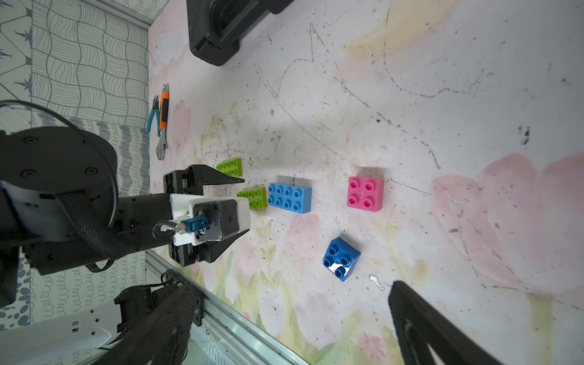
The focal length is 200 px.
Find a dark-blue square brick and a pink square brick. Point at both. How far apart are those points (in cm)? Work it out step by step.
Dark-blue square brick: pixel (341, 258), depth ≈ 22.9 cm
Pink square brick: pixel (365, 193), depth ≈ 21.3 cm
Difference across the image ≈ 7.3 cm
Depth difference = 22.9 - 21.3 = 1.6 cm
Total distance = √(difference across the image² + depth difference²) = √(7.3² + 1.6²) = 7.5 cm
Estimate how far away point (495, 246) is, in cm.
16.6
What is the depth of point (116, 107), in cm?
66.1
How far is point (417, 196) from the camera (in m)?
0.20
